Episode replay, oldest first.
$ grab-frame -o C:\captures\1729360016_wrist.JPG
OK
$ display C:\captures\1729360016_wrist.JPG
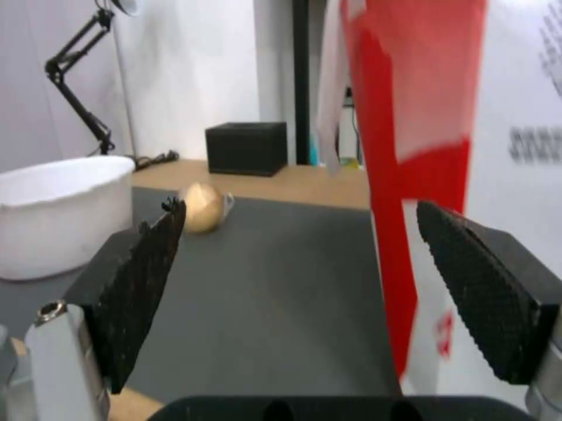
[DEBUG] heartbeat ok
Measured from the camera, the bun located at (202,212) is 483 millimeters away.
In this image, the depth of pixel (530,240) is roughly 139 millimeters.
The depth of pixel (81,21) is 1014 millimeters.
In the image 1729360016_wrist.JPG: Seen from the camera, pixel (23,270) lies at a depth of 411 millimeters.
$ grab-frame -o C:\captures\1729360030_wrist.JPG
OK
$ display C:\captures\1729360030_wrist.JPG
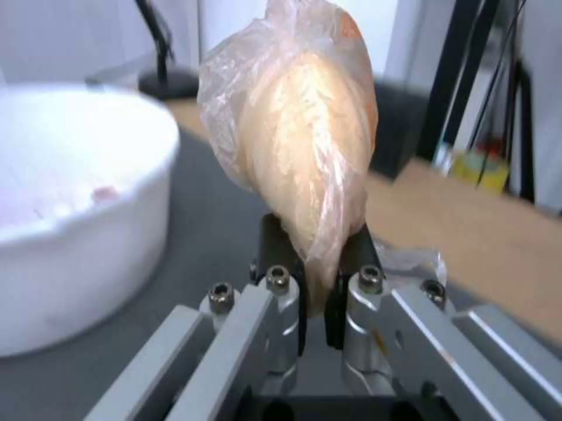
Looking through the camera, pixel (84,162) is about 336 millimeters away.
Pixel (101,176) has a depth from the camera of 342 millimeters.
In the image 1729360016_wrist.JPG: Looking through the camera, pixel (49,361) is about 62 millimeters away.
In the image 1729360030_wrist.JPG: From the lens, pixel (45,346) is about 221 millimeters away.
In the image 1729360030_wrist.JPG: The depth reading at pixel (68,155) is 329 millimeters.
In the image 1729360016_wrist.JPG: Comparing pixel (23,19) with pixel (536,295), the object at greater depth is pixel (23,19).
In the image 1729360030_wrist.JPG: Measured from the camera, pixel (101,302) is 222 millimeters away.
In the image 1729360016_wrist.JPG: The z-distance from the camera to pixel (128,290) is 85 millimeters.
